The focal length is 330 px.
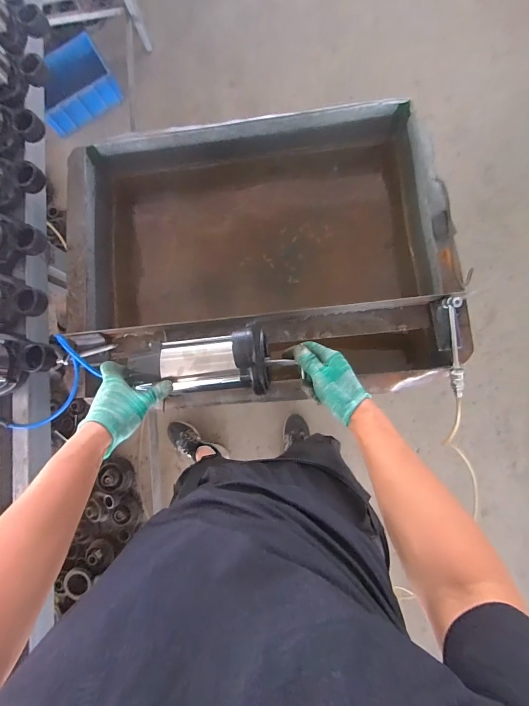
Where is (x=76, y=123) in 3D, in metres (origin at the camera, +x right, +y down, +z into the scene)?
(-0.884, -1.078, 1.532)

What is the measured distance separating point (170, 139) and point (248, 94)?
117.7 centimetres

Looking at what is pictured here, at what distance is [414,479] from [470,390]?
1.141 meters

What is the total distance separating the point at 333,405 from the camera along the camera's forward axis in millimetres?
460

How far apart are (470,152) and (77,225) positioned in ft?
5.304

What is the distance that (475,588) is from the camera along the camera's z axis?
0.324 metres

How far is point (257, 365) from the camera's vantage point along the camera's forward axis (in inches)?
19.99

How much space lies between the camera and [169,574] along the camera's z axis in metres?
0.261

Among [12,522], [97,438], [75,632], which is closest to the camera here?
[75,632]

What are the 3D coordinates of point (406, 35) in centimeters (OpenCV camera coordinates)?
(65.3, -146.1, 150.0)

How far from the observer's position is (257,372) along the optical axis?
0.510 metres

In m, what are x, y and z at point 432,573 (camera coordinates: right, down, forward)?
(0.181, 0.238, 0.351)

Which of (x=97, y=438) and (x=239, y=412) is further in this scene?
(x=239, y=412)

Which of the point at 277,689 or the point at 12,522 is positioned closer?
the point at 277,689

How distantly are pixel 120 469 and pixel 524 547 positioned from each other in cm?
161.5

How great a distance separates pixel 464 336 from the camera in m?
0.587

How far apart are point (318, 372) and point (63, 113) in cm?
178.3

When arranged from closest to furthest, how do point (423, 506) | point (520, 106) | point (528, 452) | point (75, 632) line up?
point (75, 632) → point (423, 506) → point (528, 452) → point (520, 106)

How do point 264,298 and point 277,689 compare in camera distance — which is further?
point 264,298

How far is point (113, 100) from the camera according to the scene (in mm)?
1524

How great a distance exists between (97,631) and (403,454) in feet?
1.133

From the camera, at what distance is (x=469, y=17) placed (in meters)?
1.389

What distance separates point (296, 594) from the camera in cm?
24.4
